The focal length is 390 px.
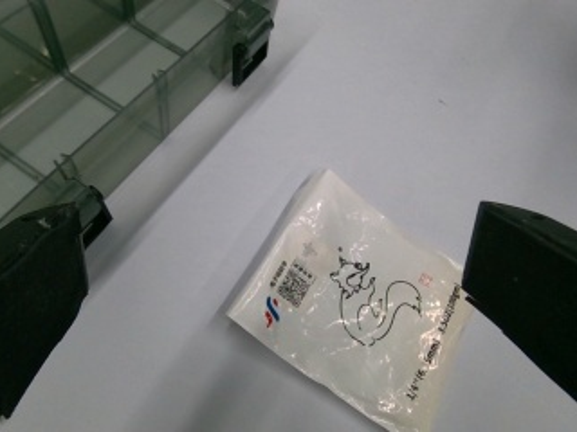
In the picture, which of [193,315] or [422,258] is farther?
[422,258]

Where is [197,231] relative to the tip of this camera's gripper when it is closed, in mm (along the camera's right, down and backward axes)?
(-38, 4, -51)

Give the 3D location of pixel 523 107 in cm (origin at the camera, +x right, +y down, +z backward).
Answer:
(13.7, -6.4, -24.2)

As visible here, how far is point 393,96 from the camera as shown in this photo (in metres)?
0.222

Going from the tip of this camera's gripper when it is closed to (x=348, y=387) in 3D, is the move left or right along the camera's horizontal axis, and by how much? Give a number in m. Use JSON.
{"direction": "right", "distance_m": 0.023}

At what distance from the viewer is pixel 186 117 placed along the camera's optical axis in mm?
185

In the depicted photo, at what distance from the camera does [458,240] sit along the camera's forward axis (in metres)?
0.191

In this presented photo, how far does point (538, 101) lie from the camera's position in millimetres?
247

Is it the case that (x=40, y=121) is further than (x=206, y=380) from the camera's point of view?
Yes

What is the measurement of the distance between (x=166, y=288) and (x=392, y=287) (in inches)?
3.62

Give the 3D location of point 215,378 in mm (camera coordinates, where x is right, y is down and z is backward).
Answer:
(-27, 60, -140)

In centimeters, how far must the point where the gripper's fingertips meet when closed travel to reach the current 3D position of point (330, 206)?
7.0

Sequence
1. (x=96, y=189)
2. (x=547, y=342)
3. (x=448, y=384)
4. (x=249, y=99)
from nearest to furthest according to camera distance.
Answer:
(x=547, y=342)
(x=96, y=189)
(x=448, y=384)
(x=249, y=99)

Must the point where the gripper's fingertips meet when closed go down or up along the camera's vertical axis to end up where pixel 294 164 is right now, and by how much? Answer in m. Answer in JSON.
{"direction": "up", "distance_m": 0.026}

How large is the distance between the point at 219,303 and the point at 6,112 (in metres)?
0.127

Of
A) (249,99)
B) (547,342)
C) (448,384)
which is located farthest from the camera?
(249,99)

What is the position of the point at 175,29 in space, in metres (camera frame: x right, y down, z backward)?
(-0.061, -0.101, -0.207)

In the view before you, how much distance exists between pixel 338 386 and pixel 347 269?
47mm

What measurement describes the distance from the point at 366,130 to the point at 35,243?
17.2 cm

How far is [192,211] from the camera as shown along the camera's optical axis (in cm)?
16.6

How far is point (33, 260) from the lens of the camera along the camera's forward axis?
6.5 cm

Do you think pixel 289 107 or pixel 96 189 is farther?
pixel 289 107

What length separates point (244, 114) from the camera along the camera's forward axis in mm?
194

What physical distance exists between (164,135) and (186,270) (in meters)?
0.064

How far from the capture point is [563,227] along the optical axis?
81 millimetres

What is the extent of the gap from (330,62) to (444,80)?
0.226 ft

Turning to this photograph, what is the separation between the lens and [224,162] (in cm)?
17.9
